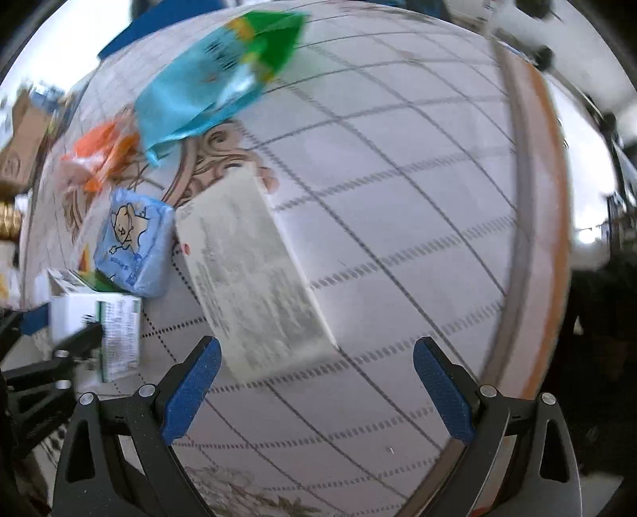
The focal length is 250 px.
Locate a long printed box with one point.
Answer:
[250, 278]

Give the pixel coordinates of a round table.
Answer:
[398, 198]

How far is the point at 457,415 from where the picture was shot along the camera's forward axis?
0.060 meters
